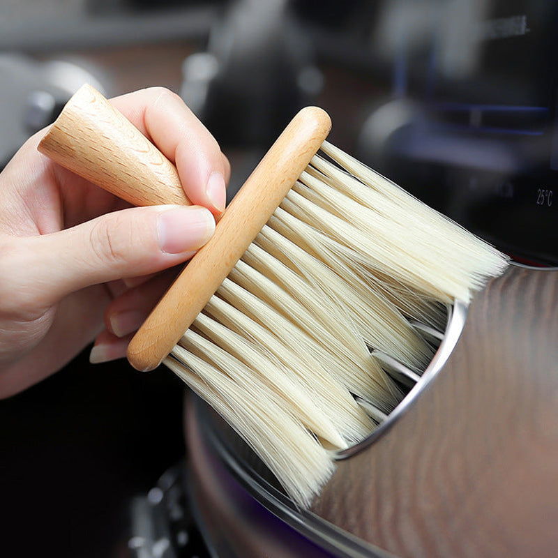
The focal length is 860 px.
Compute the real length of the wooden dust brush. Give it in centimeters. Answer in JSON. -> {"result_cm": 15.8}
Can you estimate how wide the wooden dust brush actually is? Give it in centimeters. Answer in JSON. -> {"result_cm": 10.1}
